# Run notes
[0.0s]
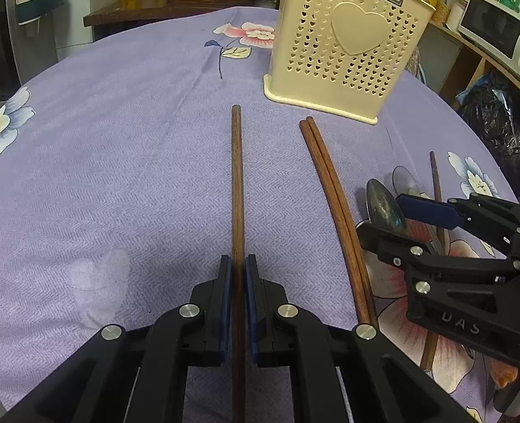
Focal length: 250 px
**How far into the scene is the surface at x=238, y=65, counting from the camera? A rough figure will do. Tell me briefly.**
Depth: 27 centimetres.

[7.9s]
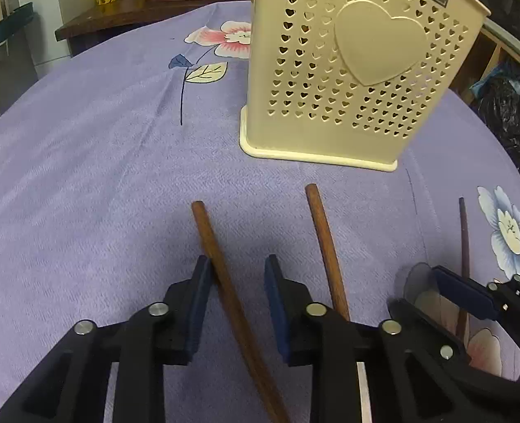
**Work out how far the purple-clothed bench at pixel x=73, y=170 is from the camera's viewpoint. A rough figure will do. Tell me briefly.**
Looks like 14 centimetres.

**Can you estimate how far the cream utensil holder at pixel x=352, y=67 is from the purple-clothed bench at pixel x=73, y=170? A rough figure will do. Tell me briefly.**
~20 centimetres

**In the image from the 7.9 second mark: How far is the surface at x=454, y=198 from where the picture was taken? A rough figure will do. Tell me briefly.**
Estimated at 19 centimetres.

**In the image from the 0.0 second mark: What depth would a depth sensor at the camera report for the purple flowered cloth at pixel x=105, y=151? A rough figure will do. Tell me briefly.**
I'd estimate 16 centimetres.

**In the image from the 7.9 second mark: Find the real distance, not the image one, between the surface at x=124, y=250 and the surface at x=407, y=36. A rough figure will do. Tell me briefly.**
19 centimetres or so.

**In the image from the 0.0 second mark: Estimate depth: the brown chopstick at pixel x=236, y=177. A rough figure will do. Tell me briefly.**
That's 16 centimetres.

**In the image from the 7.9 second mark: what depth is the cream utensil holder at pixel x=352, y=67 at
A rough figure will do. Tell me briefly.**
The camera is 11 centimetres from the cream utensil holder at pixel x=352, y=67.

